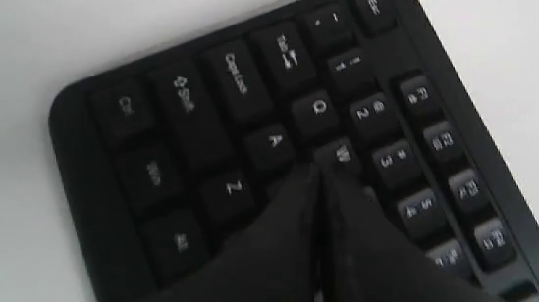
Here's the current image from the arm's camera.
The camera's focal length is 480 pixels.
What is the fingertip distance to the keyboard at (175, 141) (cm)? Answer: approx. 6.5 centimeters
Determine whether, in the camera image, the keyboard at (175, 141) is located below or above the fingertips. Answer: above
